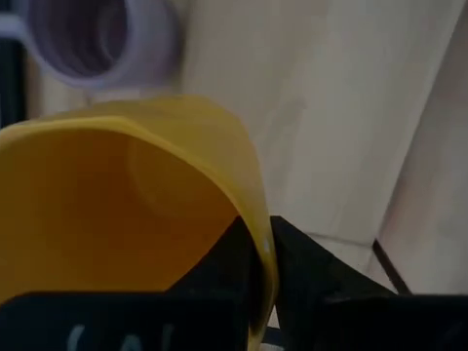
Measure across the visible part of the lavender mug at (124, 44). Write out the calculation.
True size ≈ 10.4 cm
Edge pixels: (25, 44), (179, 44)
Size in pixels = 179 - 25 = 154 px
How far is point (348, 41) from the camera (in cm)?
23.4
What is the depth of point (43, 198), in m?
0.113
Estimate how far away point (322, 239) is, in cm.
28.9
